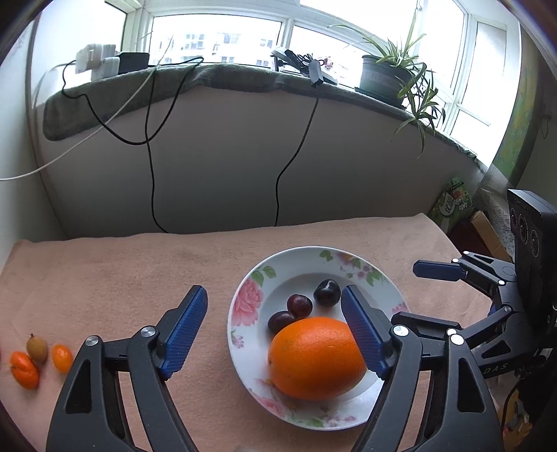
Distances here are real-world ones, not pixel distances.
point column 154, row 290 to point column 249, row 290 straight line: 10.1cm.
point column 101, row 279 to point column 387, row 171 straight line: 60.8cm.
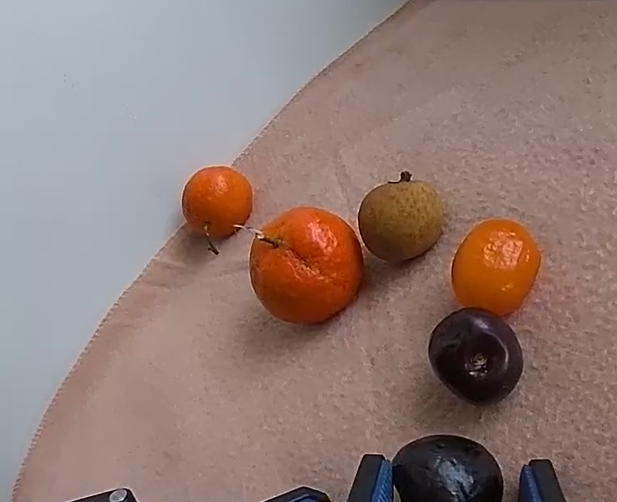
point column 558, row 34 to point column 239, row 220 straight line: 17.8cm.
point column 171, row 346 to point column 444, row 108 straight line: 16.7cm.
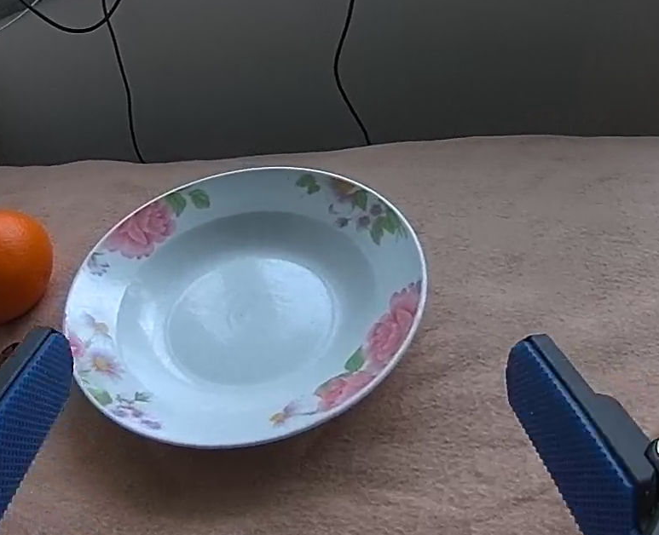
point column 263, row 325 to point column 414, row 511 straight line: 12.2cm.
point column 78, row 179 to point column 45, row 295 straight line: 12.7cm.
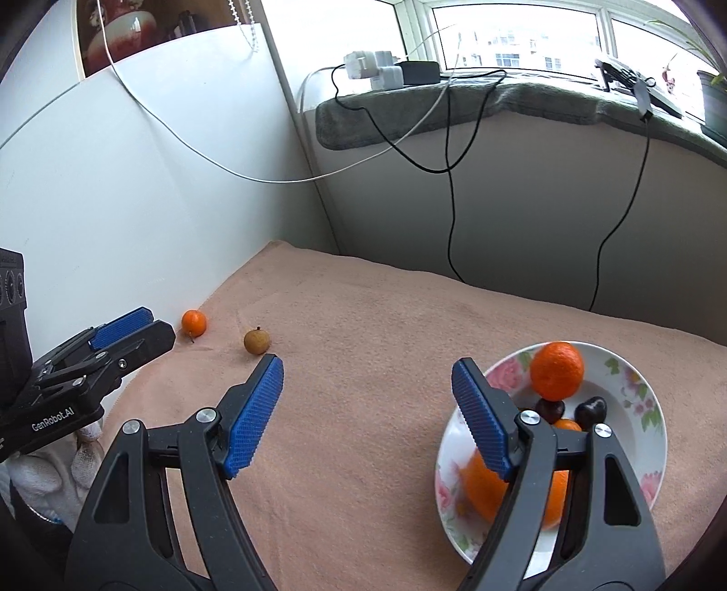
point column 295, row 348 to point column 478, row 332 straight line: 18.4cm.
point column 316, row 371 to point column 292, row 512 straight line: 13.5cm.
